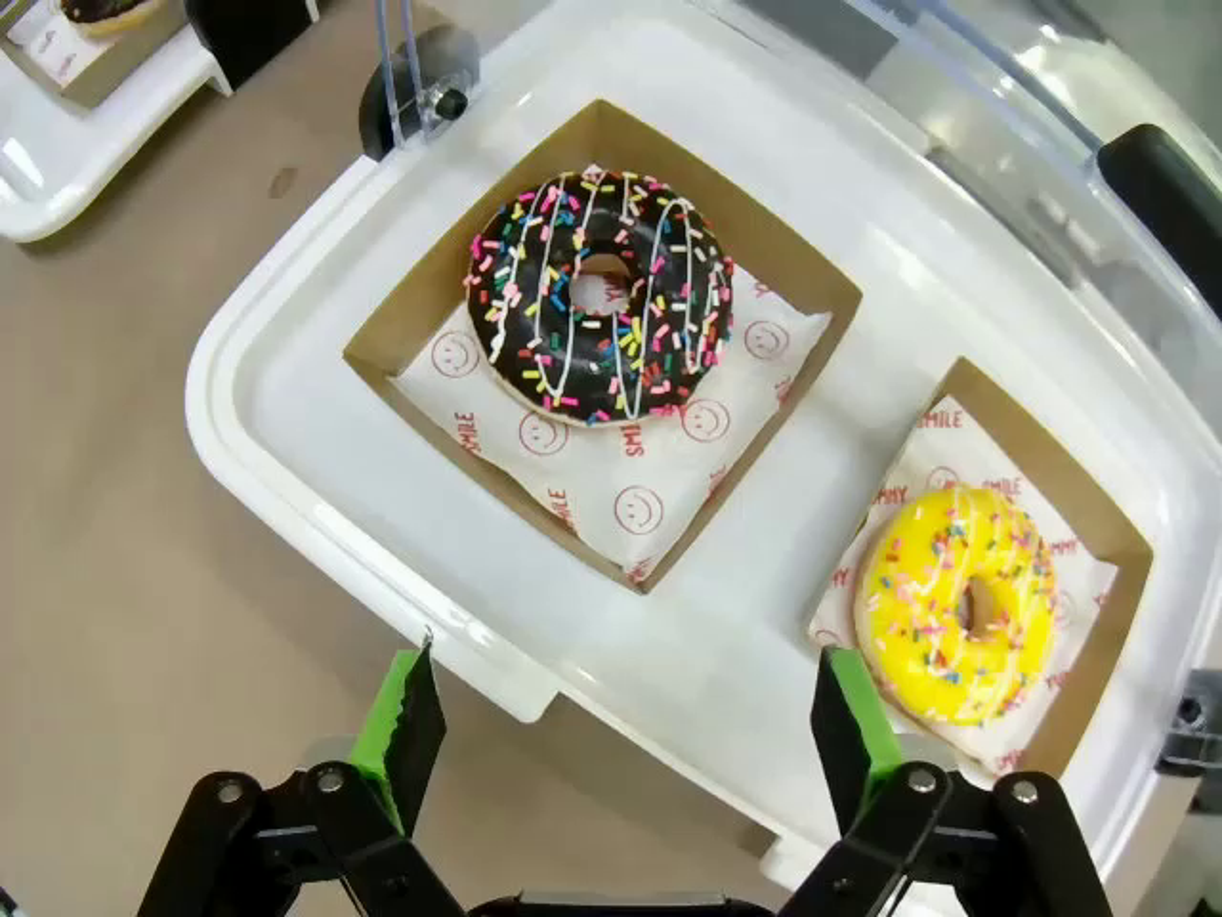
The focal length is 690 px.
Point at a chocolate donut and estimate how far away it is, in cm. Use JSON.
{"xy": [592, 367], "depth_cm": 21.8}
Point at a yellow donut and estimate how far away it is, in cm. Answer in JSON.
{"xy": [957, 545], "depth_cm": 22.5}
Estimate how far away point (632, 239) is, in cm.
22.6
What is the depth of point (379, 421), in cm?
23.7
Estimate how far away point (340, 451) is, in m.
0.232
